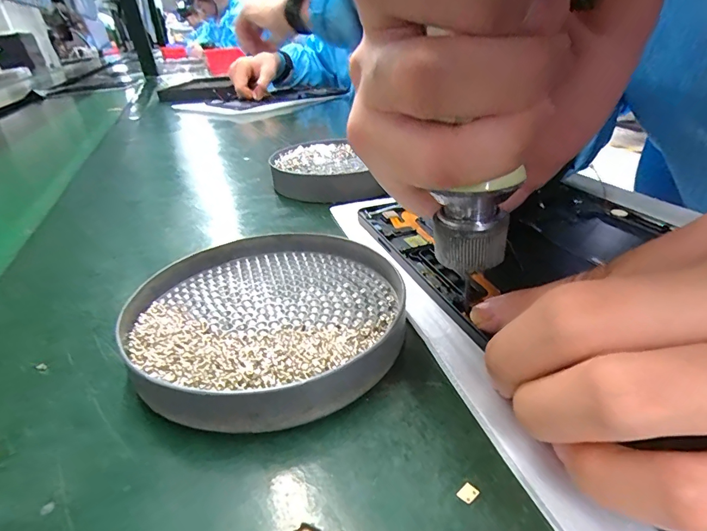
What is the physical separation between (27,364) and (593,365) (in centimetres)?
20.3

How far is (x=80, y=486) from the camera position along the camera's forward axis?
0.405 ft

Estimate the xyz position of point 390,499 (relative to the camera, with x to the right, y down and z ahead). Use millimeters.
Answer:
(10, 64, 115)

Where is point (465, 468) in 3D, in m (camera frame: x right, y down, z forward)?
(0.033, 0.059, 0.124)

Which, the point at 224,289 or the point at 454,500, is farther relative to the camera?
the point at 224,289

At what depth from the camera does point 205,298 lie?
0.20 metres

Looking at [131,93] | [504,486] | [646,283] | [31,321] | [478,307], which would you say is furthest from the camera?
[131,93]

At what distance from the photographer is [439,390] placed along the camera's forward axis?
0.491 feet

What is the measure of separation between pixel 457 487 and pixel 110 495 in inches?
3.92

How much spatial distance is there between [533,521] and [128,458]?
4.74 inches

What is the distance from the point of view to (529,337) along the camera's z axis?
0.11 m

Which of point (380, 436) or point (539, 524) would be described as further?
point (380, 436)

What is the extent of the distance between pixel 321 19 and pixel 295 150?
255mm

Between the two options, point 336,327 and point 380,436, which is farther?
point 336,327

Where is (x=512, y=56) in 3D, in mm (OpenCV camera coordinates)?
(40, -53, 106)

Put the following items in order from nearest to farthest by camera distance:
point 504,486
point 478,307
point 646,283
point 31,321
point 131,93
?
point 646,283
point 504,486
point 478,307
point 31,321
point 131,93

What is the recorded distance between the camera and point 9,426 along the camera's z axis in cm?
14.5

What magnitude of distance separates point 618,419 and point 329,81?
1.00 meters

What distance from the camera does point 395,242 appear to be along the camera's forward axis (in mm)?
251

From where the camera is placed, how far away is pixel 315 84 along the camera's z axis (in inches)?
37.67

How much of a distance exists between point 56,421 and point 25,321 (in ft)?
0.26

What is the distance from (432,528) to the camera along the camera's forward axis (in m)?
0.11

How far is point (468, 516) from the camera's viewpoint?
11.2 centimetres
